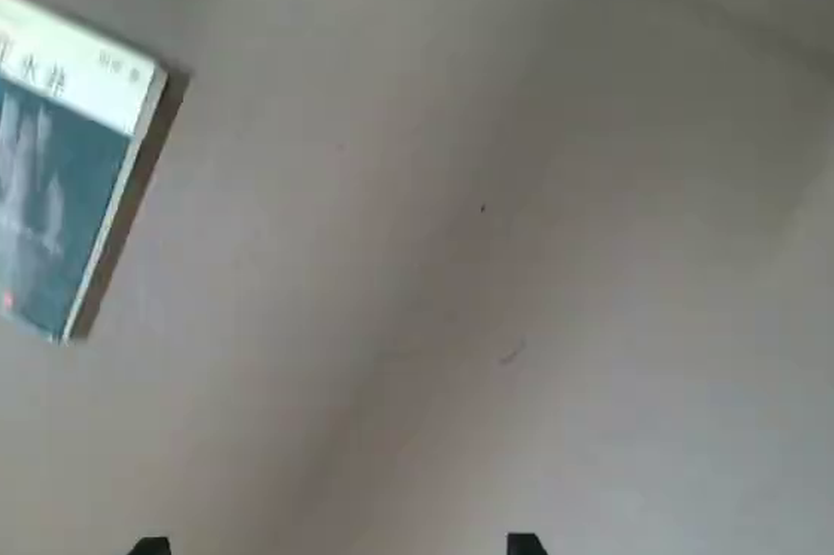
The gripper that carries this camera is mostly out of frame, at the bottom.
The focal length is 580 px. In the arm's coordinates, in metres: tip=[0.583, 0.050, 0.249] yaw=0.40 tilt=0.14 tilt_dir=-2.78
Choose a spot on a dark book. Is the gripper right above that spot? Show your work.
Dark book: pixel (24, 185)
Where the gripper would land: (414, 377)
Offset right in the picture ≈ -0.283 m
Offset up in the picture ≈ 0.138 m
Picture right, in the arm's axes = (cos(yaw), sin(yaw)) = (cos(0.40), sin(0.40)) = (0.921, 0.389)
Picture up, in the arm's axes = (-sin(yaw), cos(yaw)) = (-0.389, 0.921)
Move = offset right × picture right + offset up × picture up = -0.283 × (0.921, 0.389) + 0.138 × (-0.389, 0.921) = (-0.314, 0.017) m
Target = tip + move = (0.583, 0.050) + (-0.314, 0.017) = (0.269, 0.067) m
Distance to move = √((-0.314)² + 0.017²) = 0.314 m
Lined up (within 0.02 m)? 0.314 ≥ 0.02, so no
